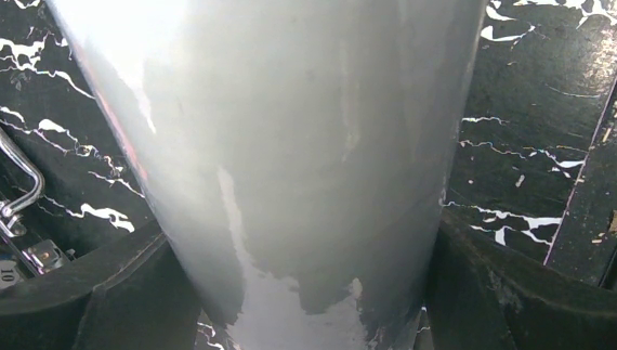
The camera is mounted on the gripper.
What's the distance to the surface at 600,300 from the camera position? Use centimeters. 7.1
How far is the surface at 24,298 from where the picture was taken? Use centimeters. 7.1
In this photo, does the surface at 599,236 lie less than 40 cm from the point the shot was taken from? yes
